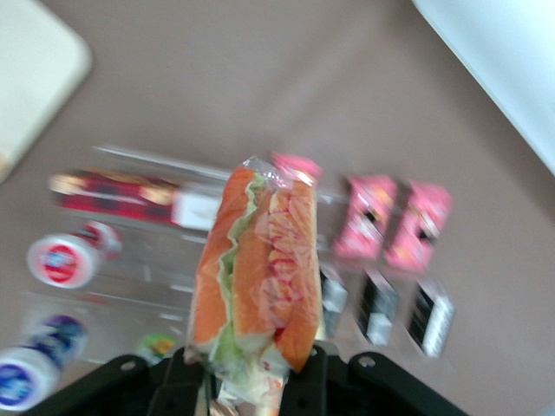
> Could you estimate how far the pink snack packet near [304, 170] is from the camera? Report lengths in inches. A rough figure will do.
About 18 inches.
